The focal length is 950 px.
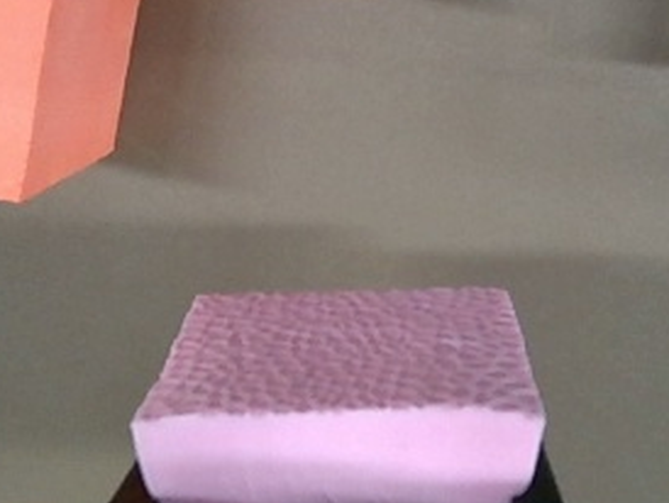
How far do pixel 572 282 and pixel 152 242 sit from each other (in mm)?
115

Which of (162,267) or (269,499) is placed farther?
(162,267)

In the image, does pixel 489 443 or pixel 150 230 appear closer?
pixel 489 443

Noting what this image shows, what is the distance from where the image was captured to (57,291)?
27.2 centimetres

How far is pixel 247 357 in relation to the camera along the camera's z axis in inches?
5.87

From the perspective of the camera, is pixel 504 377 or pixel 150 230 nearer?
pixel 504 377

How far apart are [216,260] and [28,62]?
0.087 m

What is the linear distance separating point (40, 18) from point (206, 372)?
8.8 centimetres

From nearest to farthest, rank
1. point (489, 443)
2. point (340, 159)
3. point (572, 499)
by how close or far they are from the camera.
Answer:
point (489, 443)
point (340, 159)
point (572, 499)

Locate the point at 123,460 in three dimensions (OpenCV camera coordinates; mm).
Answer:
(-60, 59, 284)

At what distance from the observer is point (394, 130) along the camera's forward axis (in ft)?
0.819

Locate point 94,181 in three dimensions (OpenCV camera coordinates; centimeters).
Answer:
(-6.5, -1.9, 26.1)

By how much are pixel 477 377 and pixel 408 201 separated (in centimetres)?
11.8

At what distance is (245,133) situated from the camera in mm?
254

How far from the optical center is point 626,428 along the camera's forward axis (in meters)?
0.268

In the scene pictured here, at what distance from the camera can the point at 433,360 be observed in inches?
5.77

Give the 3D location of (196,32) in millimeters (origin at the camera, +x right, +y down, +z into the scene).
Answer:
(-36, -57, 247)

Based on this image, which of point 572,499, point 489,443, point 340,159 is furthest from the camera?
point 572,499

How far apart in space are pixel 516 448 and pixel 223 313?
0.058 m

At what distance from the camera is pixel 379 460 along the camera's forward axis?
13.4 cm

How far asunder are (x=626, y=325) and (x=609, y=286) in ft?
0.041

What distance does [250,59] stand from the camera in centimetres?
24.8

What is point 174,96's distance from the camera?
0.829 ft
